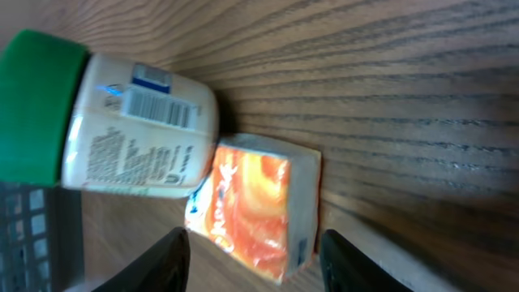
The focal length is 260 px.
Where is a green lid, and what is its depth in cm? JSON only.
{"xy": [42, 59], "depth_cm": 9.5}
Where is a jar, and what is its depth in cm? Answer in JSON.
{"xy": [109, 121], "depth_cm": 10.3}
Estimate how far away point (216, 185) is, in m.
0.124
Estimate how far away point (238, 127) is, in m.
0.149
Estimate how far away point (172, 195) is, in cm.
13.8
